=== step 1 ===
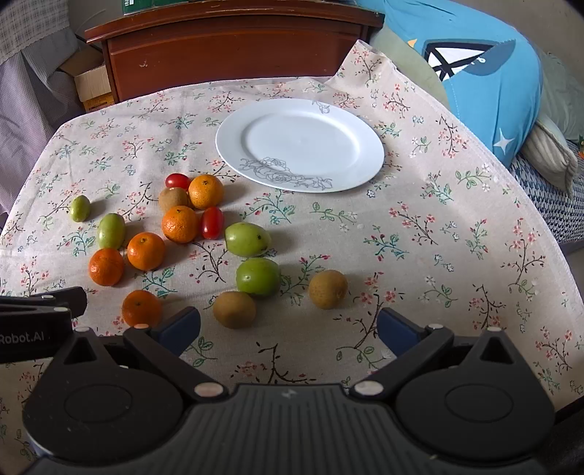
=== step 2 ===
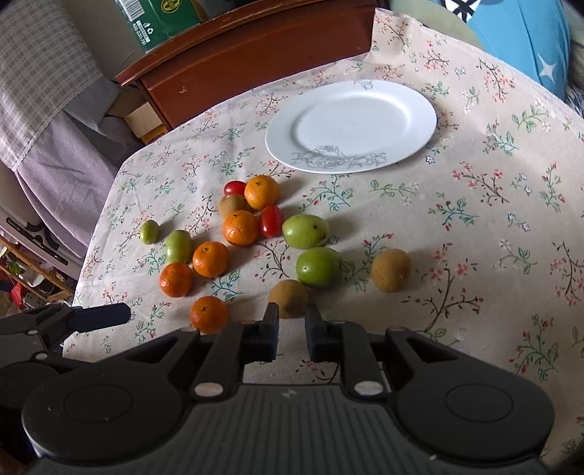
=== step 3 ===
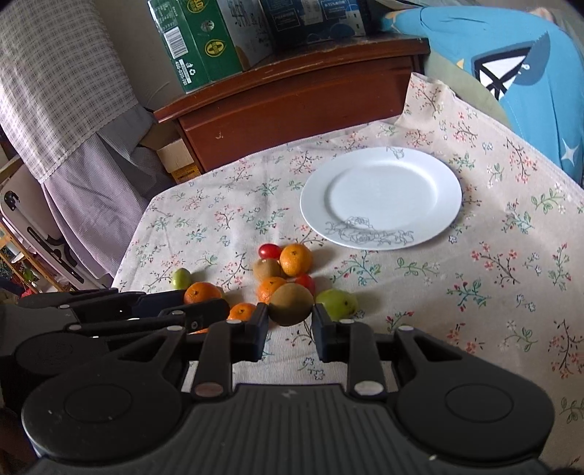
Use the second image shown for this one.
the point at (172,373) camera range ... 0.063 m
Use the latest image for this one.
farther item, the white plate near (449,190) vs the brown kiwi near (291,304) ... The white plate
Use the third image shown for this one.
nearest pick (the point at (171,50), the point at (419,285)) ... The point at (419,285)
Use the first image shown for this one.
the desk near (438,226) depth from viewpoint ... 0.260 m
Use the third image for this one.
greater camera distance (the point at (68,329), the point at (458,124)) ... The point at (458,124)
